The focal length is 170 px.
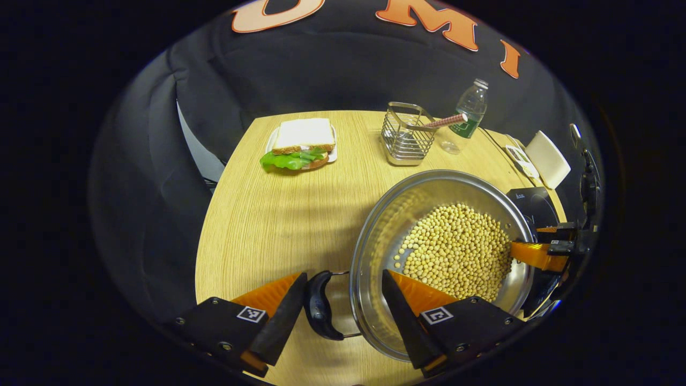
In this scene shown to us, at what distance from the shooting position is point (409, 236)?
0.215 m

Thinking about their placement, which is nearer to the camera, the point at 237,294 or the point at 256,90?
the point at 237,294

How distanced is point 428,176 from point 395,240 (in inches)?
3.91

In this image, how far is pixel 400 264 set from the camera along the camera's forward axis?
0.197 m

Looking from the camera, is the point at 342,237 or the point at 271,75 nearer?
the point at 342,237

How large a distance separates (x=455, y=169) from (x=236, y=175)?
0.444 metres

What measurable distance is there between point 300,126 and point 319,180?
0.128m

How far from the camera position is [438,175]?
188 millimetres

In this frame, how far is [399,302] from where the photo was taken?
0.303 ft

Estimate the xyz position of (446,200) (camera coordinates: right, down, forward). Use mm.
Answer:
(151, 6, 214)

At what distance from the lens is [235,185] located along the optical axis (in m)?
0.264

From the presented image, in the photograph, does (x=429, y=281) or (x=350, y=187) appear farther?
(x=350, y=187)

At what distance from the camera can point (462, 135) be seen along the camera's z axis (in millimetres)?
284

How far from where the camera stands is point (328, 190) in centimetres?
26.4

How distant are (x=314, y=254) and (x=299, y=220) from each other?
5.9 centimetres

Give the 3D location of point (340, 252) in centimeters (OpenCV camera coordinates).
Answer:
(-0.2, 8.1, 20.6)

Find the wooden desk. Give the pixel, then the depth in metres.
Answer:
(278, 214), 0.236 metres

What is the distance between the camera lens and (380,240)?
0.591 ft
